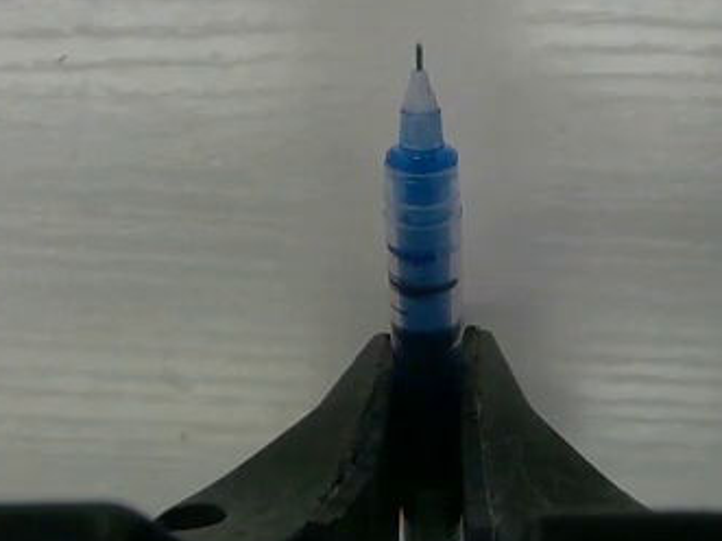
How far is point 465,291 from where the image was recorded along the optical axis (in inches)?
6.12

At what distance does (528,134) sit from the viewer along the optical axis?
0.15m

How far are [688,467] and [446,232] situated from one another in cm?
7.8

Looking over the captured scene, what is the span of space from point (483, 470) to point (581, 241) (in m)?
0.07

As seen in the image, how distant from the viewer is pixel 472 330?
0.475ft

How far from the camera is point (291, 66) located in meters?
0.15

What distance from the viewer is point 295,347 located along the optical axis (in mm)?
160

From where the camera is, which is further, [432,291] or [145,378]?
[145,378]

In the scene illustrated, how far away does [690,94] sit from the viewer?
0.473ft

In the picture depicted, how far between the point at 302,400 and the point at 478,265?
0.04m

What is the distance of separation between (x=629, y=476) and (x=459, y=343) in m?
0.06

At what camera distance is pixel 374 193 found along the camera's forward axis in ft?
0.50

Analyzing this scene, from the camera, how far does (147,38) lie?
14.9 cm

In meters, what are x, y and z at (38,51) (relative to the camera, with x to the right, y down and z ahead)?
(-0.054, -0.037, 0.151)

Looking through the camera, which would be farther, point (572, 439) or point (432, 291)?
point (572, 439)

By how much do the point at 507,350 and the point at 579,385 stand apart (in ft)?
0.05

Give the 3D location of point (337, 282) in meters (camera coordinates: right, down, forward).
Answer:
(-0.004, 0.002, 0.157)

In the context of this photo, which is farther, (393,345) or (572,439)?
(572,439)

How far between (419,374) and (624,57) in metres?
0.07

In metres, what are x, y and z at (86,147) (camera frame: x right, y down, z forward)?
(-0.047, -0.021, 0.155)

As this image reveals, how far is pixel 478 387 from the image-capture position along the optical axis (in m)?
0.11
